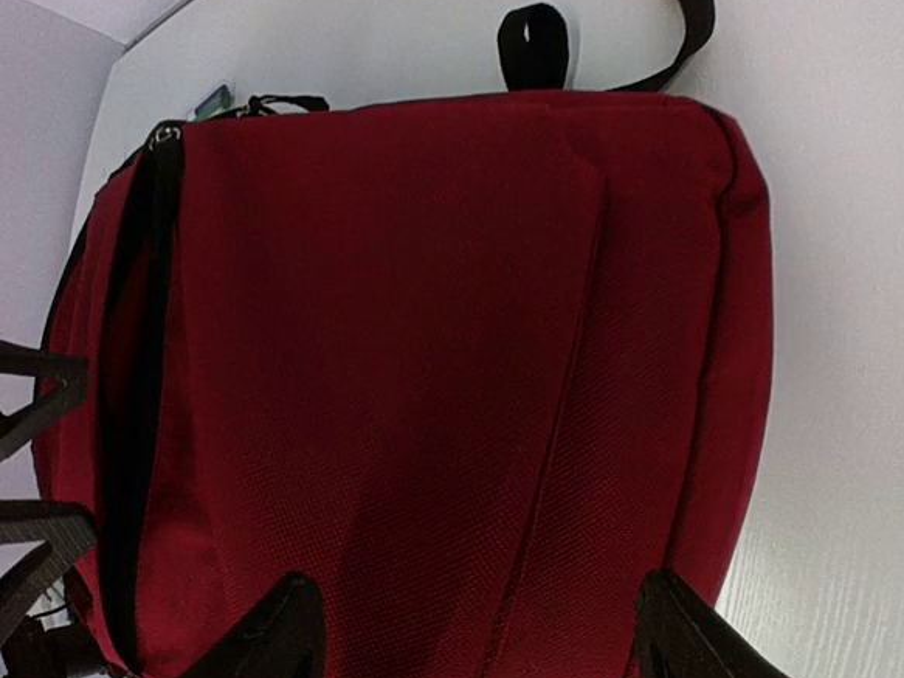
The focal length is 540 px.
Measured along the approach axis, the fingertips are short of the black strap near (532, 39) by 22.1 centimetres.
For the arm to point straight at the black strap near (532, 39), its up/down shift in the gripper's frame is 11.0 centimetres up.
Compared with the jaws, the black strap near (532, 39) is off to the right.
